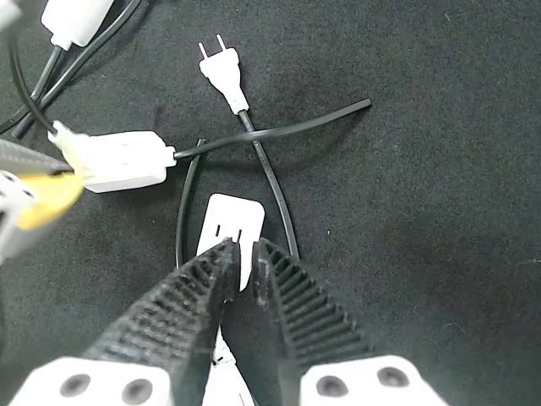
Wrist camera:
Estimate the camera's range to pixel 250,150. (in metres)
0.227 metres.
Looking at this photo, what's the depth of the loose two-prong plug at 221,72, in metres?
0.234 metres.
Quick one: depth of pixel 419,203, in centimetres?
20.5 centimetres.
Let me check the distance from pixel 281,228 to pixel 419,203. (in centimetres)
7.5 centimetres.
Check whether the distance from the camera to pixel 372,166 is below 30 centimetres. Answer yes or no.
Yes.
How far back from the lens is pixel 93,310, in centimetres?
22.4 centimetres.
